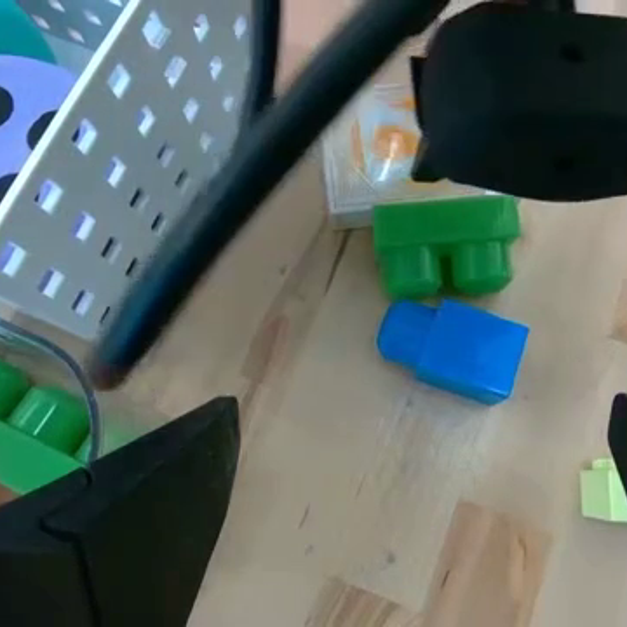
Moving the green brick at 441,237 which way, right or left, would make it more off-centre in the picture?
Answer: Right.
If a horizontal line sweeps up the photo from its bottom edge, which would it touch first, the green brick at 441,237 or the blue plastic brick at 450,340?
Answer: The blue plastic brick.
